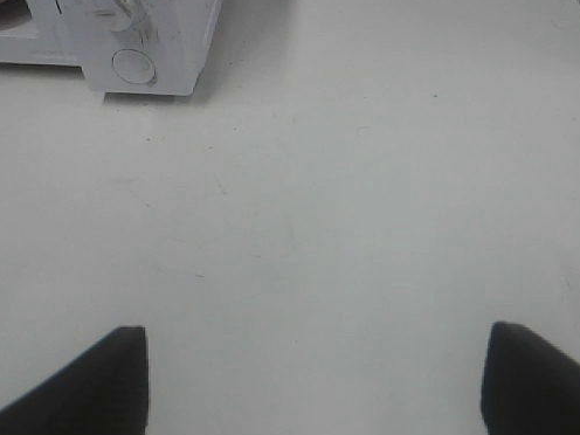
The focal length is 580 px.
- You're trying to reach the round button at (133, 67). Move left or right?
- left
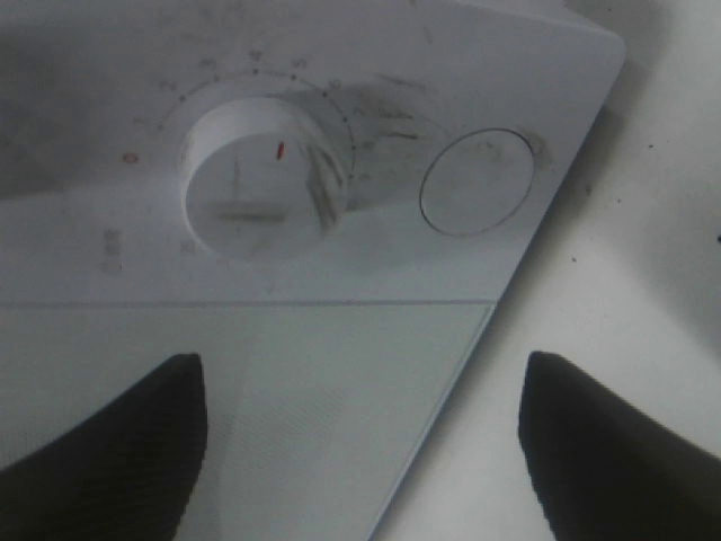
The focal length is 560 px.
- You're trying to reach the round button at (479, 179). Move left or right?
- right
